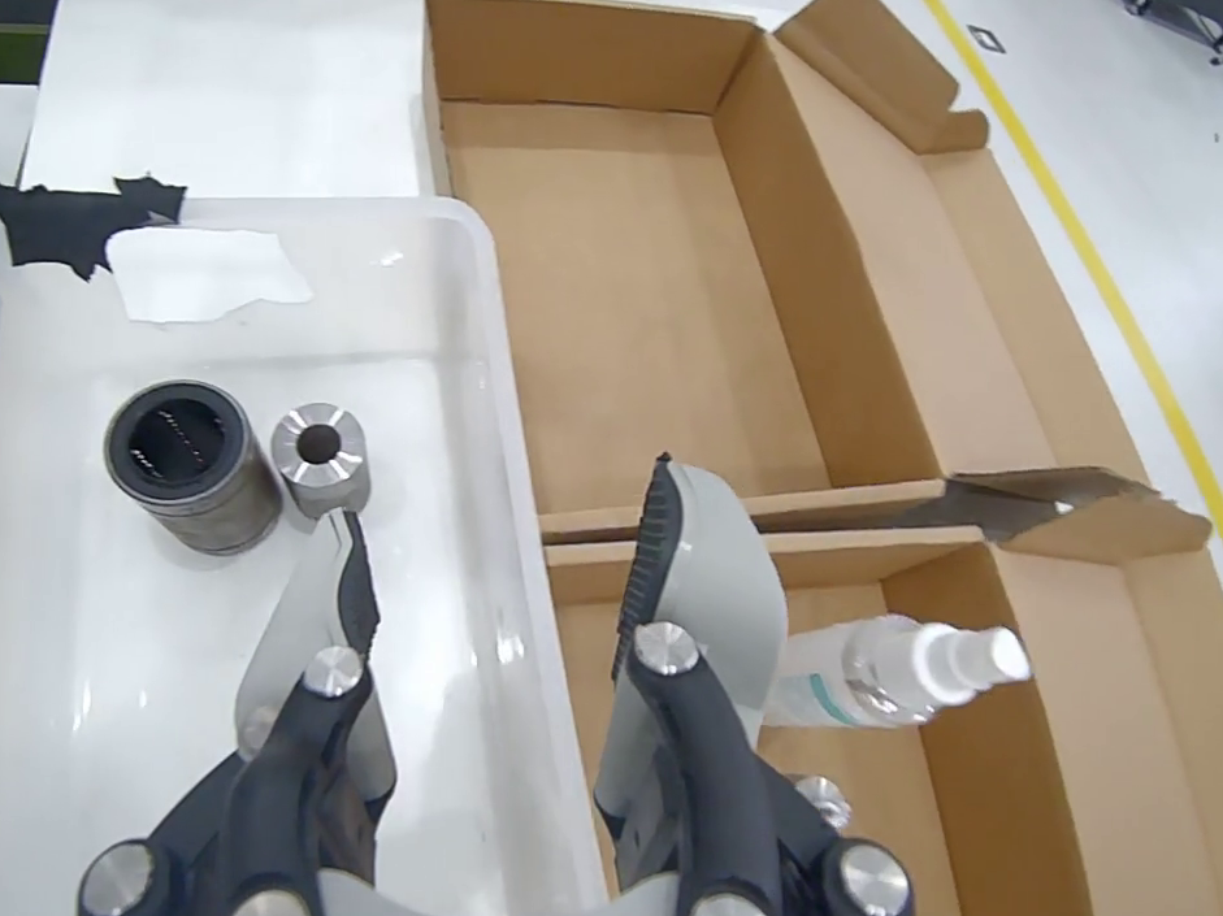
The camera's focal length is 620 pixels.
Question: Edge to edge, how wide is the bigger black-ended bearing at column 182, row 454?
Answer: Roughly 49 millimetres.

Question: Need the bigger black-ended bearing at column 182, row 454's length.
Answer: It's 75 millimetres long.

